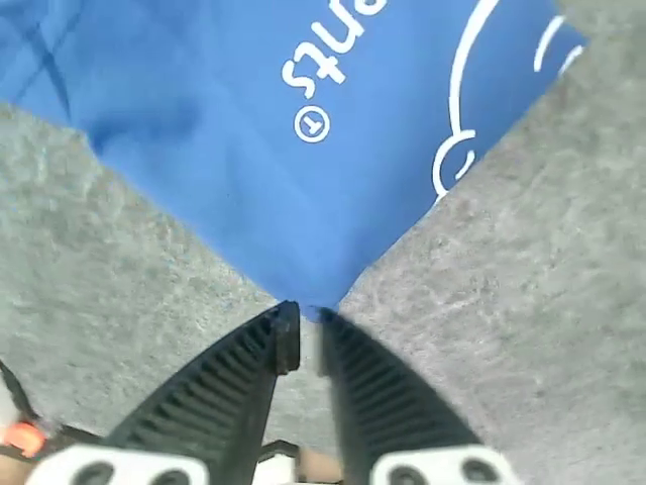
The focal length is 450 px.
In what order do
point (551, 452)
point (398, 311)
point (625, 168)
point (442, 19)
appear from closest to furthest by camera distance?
point (442, 19)
point (625, 168)
point (398, 311)
point (551, 452)

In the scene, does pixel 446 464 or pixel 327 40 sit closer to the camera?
pixel 446 464

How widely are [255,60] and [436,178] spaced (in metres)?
0.083

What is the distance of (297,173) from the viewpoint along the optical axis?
0.177m

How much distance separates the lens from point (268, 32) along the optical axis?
16.4 centimetres

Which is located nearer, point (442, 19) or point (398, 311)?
point (442, 19)

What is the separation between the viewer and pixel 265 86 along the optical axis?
0.173 meters

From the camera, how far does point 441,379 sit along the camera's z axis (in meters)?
0.242

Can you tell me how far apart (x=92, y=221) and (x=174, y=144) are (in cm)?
5.5

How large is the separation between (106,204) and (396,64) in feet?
0.438

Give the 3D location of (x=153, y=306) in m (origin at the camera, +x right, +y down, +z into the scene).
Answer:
(-0.087, 0.031, 0.222)

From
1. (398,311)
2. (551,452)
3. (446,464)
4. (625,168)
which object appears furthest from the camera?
(551,452)

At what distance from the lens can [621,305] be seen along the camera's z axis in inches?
8.61

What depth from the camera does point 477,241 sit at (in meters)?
0.204

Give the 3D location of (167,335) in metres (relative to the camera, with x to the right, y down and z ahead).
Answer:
(-0.083, 0.047, 0.230)

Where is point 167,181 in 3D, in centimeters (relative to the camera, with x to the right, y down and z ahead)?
(-6.9, -2.6, 19.0)

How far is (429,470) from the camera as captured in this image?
7.3 cm

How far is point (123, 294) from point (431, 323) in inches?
5.90

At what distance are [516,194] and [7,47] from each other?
0.206 metres

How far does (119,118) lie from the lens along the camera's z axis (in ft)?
0.586

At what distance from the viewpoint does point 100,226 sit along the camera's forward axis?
0.202 metres

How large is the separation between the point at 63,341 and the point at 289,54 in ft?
0.597

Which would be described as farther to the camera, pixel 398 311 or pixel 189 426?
pixel 398 311
